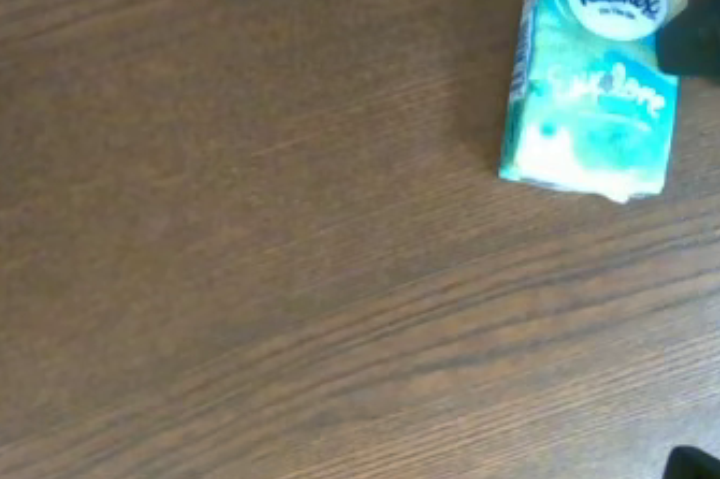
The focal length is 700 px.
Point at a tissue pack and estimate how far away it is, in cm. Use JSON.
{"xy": [594, 99], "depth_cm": 24.0}
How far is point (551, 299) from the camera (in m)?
0.266
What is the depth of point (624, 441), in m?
0.267
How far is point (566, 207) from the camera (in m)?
0.267
